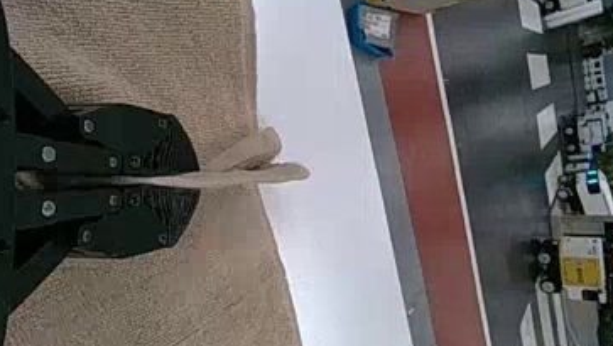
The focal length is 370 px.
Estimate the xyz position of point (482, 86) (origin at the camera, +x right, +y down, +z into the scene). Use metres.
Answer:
(1.757, -0.862, 3.591)

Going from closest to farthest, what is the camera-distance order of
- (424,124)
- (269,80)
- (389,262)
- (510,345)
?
(269,80), (389,262), (424,124), (510,345)

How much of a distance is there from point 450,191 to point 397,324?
255.4 centimetres

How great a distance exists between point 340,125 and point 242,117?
0.410 feet

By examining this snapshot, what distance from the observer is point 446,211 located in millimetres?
2674

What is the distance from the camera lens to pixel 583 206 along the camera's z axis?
18.607 ft

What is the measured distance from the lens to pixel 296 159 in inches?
12.15

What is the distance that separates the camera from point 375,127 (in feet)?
6.662

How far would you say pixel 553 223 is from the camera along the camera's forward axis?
553.3 centimetres

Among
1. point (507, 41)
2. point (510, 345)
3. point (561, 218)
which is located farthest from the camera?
point (561, 218)

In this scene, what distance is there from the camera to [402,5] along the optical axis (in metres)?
2.212

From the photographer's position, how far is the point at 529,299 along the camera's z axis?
4142 mm

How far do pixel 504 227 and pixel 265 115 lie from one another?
4.030 m

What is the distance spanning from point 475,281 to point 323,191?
310.8 cm

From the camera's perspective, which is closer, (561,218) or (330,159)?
(330,159)

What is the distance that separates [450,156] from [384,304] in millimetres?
2650

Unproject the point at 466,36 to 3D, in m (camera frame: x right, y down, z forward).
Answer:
(1.507, -1.285, 3.383)

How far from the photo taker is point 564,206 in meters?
6.109

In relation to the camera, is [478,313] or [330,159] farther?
[478,313]

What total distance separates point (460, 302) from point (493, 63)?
8.952 feet

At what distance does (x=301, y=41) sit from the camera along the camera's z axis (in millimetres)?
325

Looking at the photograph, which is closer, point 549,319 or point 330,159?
point 330,159

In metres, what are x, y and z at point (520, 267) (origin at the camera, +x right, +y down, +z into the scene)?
(2.446, 1.079, 4.026)
